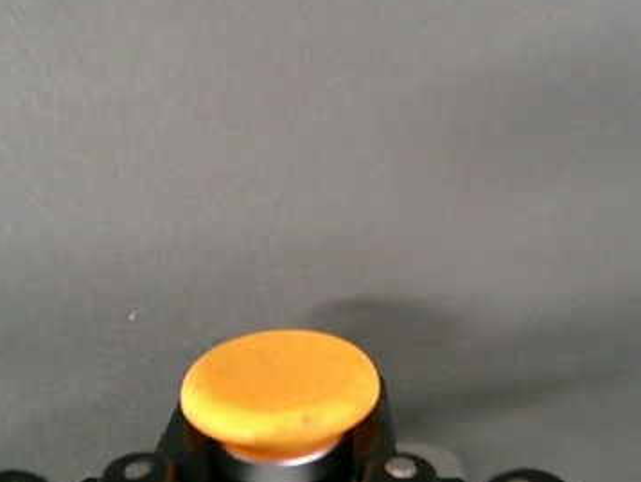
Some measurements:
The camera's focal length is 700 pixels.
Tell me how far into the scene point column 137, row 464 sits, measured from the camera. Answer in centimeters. Roughly 12.2 cm.
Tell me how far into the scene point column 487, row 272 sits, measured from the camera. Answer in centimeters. Roughly 18.1 cm.
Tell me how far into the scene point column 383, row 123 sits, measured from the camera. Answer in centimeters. Roughly 17.4 cm.
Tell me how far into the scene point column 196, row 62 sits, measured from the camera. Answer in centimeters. Roughly 17.3 cm.
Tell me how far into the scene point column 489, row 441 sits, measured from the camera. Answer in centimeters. Roughly 19.2 cm.
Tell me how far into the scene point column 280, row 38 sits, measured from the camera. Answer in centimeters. Roughly 17.0 cm.
